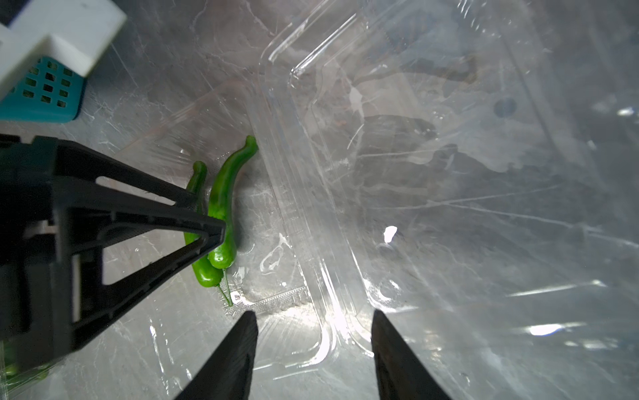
**Tell me whether the teal basket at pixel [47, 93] is left or right of the end effector.**
Left

**Is it a move to the right to line the TCP up with the curved pepper at pixel [223, 254]?**
No

**How far forward must the end effector still travel before its fingertips come level with the teal basket (metres)? Round it.**
0.18 m

**How far is it, along the gripper's heading, from the fingertips to the curved pepper at pixel [223, 254] (metres)? Round it.**
0.08 m

**Teleop question: on the wrist feed, do I drive up or down to aim at the teal basket?**
Up

